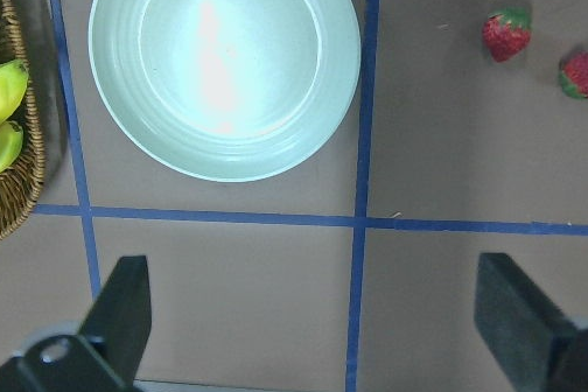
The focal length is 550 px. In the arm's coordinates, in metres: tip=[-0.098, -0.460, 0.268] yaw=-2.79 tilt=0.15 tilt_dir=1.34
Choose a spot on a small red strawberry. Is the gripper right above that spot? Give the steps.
Small red strawberry: pixel (505, 34)
Spot straight below the gripper: (325, 70)
Offset right in the image ~ 0.120 m
Offset up in the image ~ 0.028 m
Image right, in the arm's axes = (cos(yaw), sin(yaw)) = (cos(-2.79), sin(-2.79)) = (-0.939, -0.344)
Image up, in the arm's axes = (-sin(yaw), cos(yaw)) = (0.344, -0.939)
Move = offset right * image right + offset up * image up = 0.120 * (-0.939, -0.344) + 0.028 * (0.344, -0.939) = (-0.103, -0.068) m
Goal = tip + move = (-0.098, -0.460) + (-0.103, -0.068) = (-0.201, -0.528) m
Distance to move = sqrt((-0.103)**2 + (-0.068)**2) = 0.123 m
Lined up (within 0.02 m)? 0.123 >= 0.02, so no
